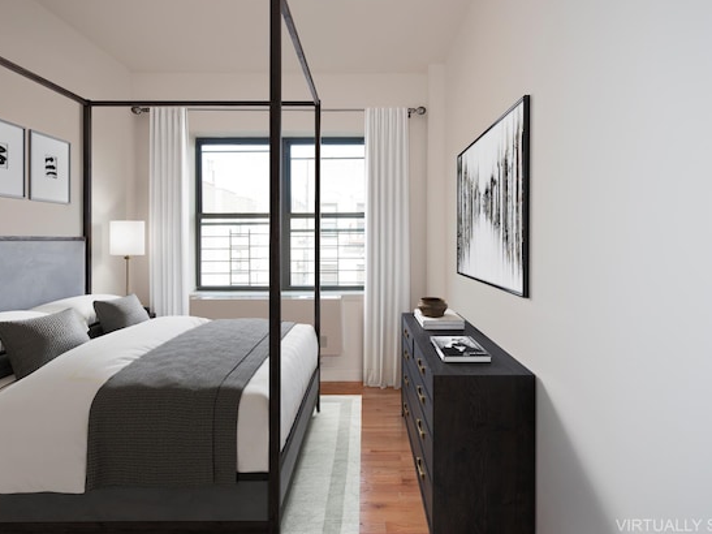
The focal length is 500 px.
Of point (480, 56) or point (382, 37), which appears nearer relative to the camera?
point (480, 56)

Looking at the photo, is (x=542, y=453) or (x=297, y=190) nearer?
(x=542, y=453)

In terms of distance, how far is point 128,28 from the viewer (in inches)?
142

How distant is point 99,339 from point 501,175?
2193mm

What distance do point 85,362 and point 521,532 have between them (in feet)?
6.27

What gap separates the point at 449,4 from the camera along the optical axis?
10.6 ft

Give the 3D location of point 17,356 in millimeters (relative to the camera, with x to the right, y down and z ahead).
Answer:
(-1480, 390, 2222)

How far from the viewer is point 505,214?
2439 millimetres

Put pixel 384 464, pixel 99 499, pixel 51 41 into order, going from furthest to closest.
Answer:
pixel 51 41 > pixel 384 464 > pixel 99 499

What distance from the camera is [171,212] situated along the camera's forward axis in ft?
14.1

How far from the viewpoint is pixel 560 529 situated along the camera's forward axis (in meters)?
1.78

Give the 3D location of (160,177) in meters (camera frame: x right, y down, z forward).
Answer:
(-1.67, -0.76, 4.31)

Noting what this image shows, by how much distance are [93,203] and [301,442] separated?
2.46 meters

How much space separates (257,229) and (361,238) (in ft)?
3.27

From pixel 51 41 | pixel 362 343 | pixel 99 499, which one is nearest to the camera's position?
pixel 99 499

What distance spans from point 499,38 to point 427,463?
6.99 feet

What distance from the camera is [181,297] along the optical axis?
4328 millimetres

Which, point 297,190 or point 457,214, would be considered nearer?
point 457,214

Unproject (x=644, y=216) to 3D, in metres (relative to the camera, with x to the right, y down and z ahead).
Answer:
(0.73, -0.13, 1.25)

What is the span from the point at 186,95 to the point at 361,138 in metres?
1.61

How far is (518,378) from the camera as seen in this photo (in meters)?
2.03

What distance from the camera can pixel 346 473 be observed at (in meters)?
2.68

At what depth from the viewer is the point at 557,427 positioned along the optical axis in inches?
70.5
